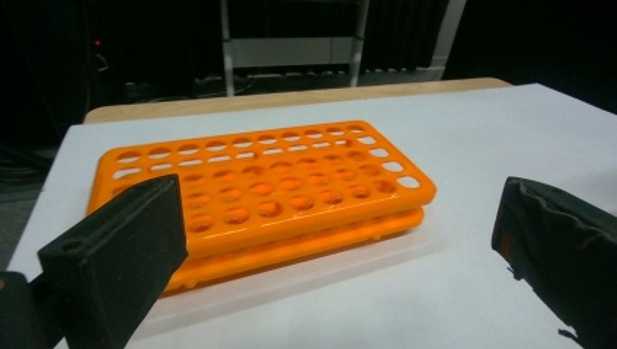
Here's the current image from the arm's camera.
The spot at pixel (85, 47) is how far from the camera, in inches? approx. 45.8 in
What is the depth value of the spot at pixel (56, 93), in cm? approx. 116.2 cm
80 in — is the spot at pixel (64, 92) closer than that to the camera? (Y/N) Y
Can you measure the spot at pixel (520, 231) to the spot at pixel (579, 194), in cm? approx. 35.6 cm
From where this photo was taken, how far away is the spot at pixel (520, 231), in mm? approx. 76 mm
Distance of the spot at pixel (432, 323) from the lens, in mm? approx. 205 mm
